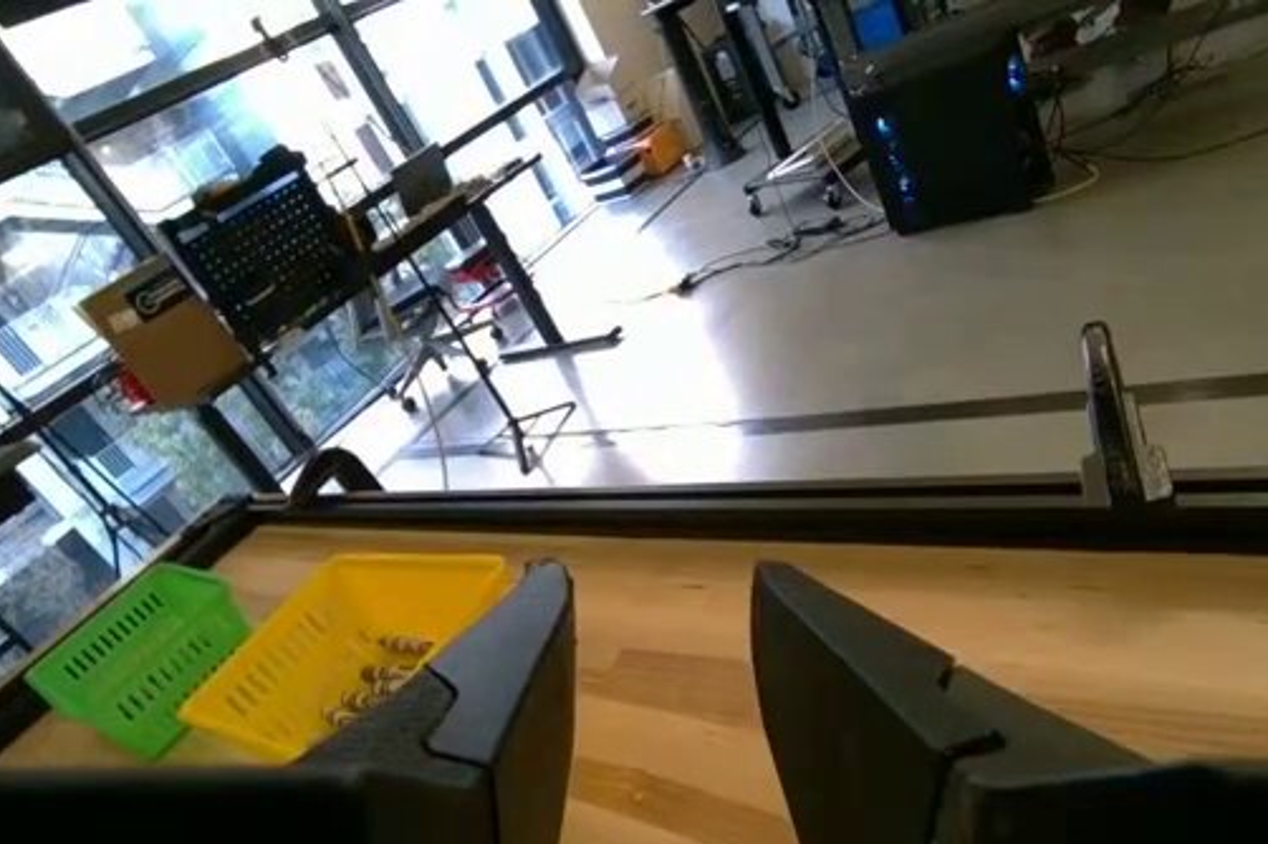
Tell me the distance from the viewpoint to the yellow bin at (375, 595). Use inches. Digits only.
17.6
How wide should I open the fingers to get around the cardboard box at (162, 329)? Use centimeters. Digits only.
26.9
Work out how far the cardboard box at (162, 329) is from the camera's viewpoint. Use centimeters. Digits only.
223.0
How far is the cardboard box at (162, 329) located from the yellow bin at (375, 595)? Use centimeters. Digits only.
212.3
